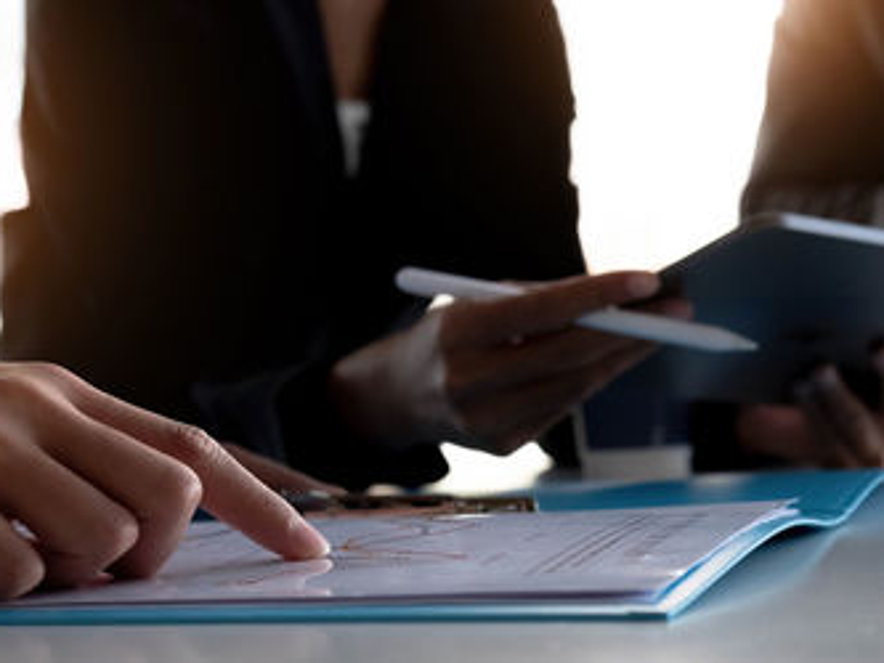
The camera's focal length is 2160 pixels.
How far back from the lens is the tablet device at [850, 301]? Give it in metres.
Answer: 0.974 m
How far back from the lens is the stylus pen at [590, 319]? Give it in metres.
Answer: 0.961 m
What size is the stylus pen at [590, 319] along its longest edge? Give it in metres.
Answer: 0.155 m
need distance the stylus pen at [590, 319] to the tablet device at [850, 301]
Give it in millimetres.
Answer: 119 mm
